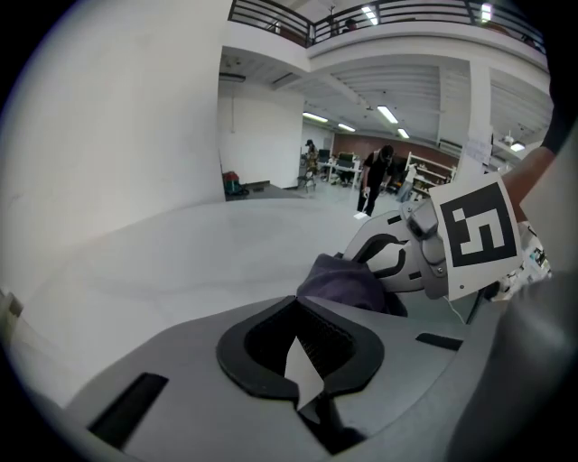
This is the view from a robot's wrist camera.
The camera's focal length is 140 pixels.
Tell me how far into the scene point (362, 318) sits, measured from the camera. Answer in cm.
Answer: 6.6cm
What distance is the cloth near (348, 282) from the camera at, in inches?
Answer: 5.1in
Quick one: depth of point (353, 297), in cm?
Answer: 11.3cm
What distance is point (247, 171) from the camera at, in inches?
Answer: 121.7in
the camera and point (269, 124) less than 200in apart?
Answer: yes
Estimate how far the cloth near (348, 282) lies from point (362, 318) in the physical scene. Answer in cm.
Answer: 6.7cm
